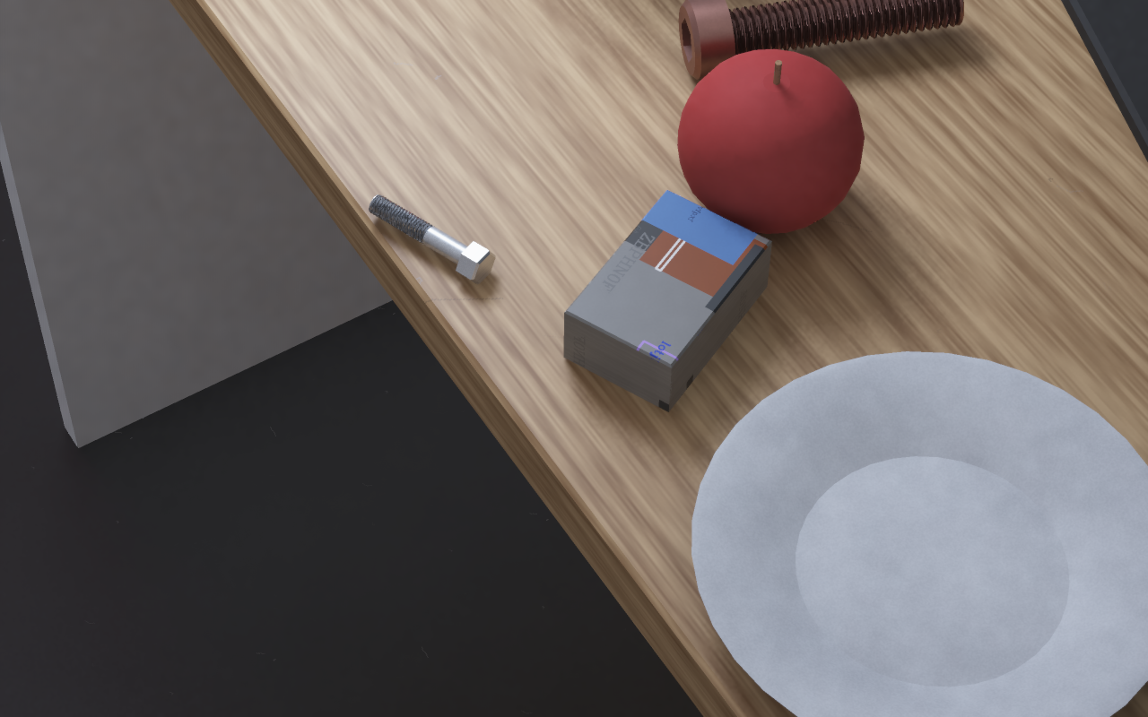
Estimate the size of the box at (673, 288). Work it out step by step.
Actual size ≈ 7.3 cm
Edges: (604, 377), (728, 219)
Apparent size = √((728 - 604)² + (377 - 219)²) = 201 px
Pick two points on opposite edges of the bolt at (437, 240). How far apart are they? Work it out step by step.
Actual size ≈ 5.4 cm
Edges: (370, 201), (490, 271)
Apparent size = √((490 - 370)² + (271 - 201)²) = 139 px
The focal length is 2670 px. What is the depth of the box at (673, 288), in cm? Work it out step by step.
Distance = focal length × actual size / apparent size = 2670 × 7.3 / 201 = 97.0 cm
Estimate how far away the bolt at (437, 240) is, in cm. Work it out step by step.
Distance = focal length × actual size / apparent size = 2670 × 5.4 / 139 = 103.7 cm
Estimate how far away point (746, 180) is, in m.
0.948
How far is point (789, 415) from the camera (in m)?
0.921
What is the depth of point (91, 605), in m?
1.653
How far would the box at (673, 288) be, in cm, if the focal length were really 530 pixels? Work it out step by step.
Distance = focal length × actual size / apparent size = 530 × 7.3 / 201 = 19.2 cm
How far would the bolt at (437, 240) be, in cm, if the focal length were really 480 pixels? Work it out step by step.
Distance = focal length × actual size / apparent size = 480 × 5.4 / 139 = 18.6 cm
